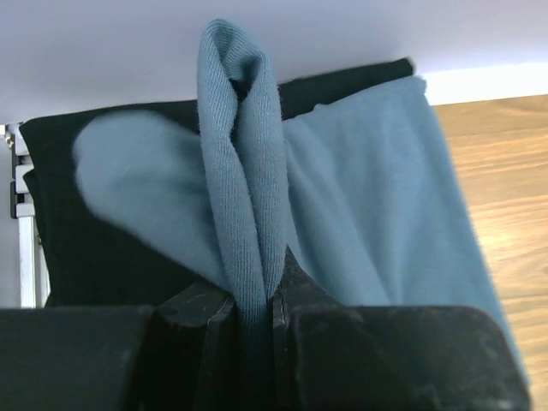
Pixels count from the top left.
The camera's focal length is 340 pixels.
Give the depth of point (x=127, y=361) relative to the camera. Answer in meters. It's about 0.03 m away.
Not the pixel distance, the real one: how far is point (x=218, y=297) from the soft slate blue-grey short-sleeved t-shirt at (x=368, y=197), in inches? My estimate is 6 in.
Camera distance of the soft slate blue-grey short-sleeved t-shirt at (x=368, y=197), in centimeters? Its depth is about 22 cm.
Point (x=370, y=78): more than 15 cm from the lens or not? Yes
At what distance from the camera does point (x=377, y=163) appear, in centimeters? About 22 cm.
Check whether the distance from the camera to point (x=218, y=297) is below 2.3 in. No
